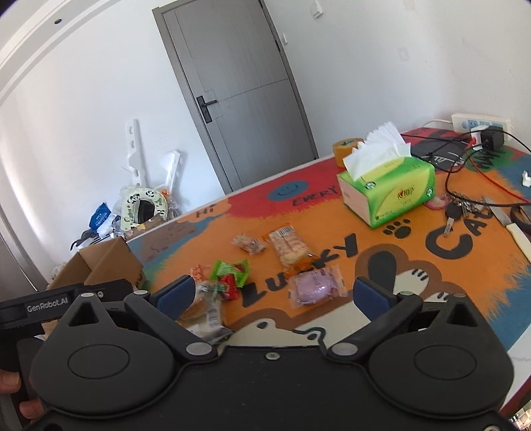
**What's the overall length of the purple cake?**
Approximately 60 millimetres.

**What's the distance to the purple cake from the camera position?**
Approximately 252 millimetres.

